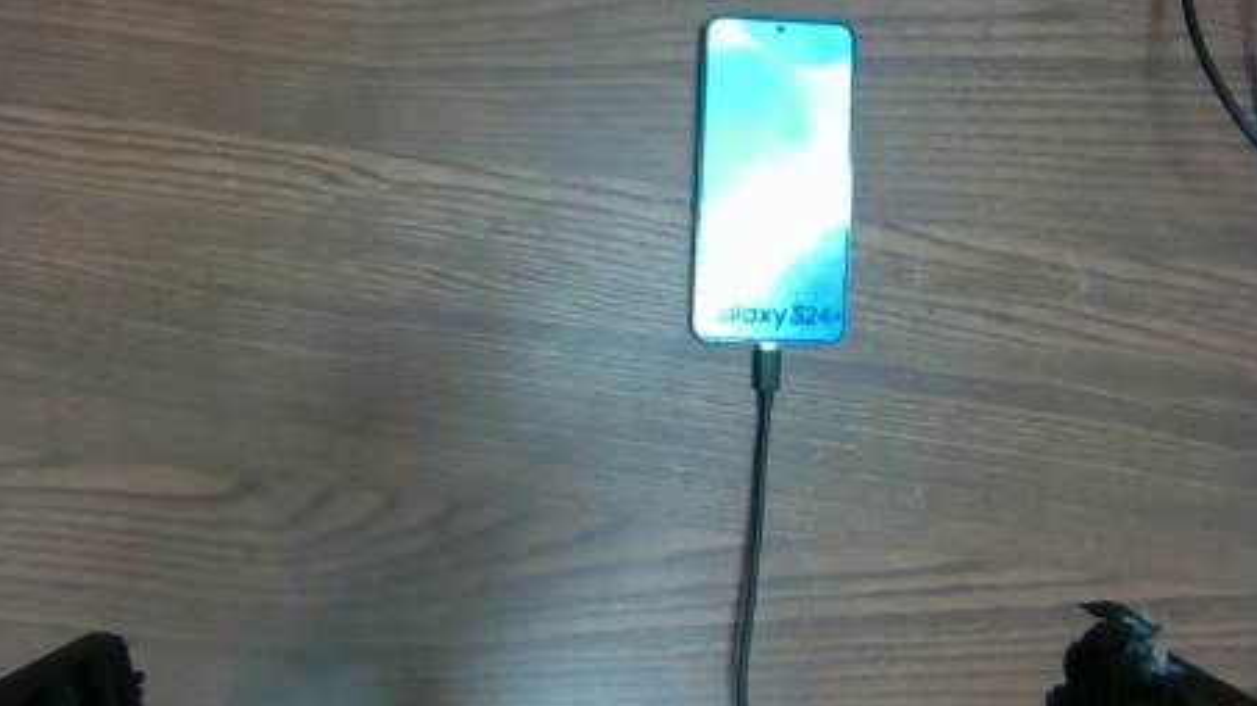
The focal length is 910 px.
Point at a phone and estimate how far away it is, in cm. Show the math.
Pixel: (780, 62)
Edges: (769, 343), (780, 21)
Span in pixels = √((780 - 769)² + (343 - 21)²) = 322 px
True span ≈ 15.7 cm
Depth = focal length × true span / span in pixels = 910 × 15.7 / 322 = 44.4 cm
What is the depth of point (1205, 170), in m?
0.461
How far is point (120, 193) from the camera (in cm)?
42.6
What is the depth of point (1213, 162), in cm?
46.1
